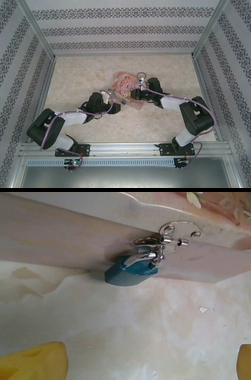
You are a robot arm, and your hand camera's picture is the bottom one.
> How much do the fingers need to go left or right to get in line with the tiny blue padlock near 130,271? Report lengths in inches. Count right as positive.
-0.5
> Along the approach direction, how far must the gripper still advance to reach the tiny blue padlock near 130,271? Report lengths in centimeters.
5.2
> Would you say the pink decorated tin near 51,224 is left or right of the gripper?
left
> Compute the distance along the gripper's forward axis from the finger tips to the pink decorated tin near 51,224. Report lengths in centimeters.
2.8
